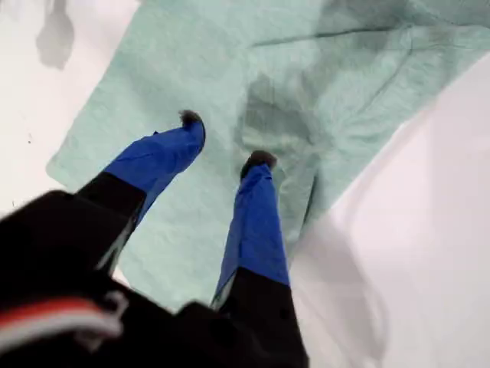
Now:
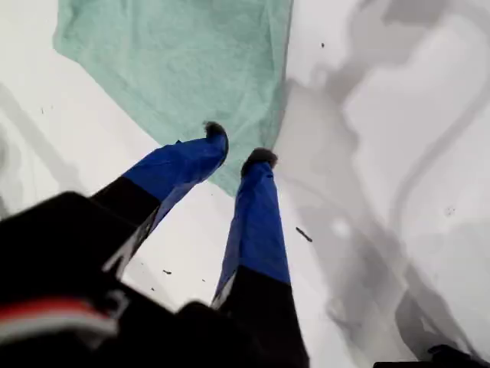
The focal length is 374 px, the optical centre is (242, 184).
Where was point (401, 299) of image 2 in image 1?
out of view
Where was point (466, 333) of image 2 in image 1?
out of view
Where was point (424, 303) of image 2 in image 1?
out of view
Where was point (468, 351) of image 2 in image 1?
out of view
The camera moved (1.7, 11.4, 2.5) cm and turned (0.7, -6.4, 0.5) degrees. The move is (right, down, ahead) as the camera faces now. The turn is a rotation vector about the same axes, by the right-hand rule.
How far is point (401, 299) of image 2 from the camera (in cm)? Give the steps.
Same point in image 1: out of view, so can't triangulate
Depth ≈ 26.3 cm
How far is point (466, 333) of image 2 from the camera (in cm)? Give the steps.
Same point in image 1: out of view, so can't triangulate
Depth ≈ 24.5 cm
